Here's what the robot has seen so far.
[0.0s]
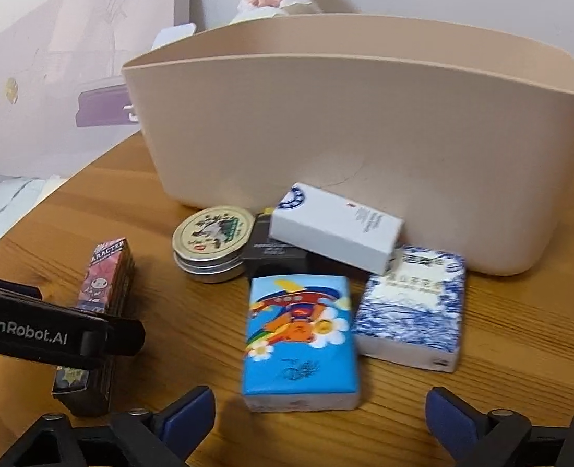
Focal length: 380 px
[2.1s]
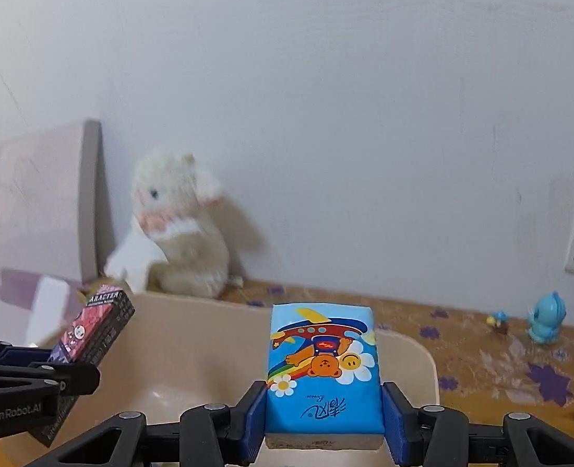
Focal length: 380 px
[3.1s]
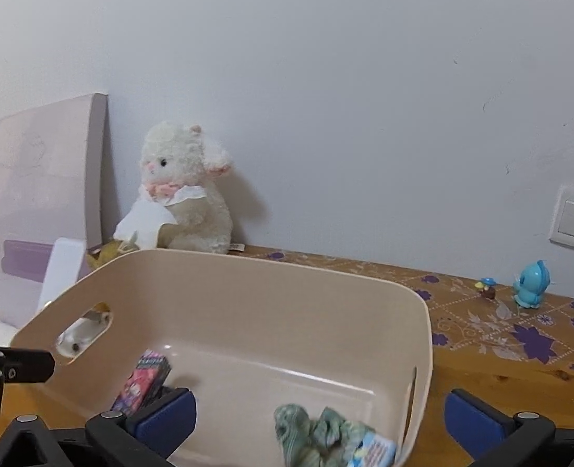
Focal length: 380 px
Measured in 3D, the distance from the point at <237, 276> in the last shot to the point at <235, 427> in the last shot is 137mm.
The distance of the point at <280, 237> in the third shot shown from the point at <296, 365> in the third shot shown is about 316mm.
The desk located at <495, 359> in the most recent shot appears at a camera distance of 386mm.
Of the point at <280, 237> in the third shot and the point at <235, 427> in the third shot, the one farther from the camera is the point at <280, 237> in the third shot.
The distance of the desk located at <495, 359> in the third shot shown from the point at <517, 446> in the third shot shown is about 386mm.
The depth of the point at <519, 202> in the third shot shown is 503mm.
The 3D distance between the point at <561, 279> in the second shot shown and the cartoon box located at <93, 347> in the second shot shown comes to 571mm.
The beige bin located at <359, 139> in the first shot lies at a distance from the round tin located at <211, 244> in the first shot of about 104mm.
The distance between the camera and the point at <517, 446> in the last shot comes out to 64mm.
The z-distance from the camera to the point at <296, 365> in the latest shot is 369mm.
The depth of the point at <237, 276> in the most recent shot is 361mm.
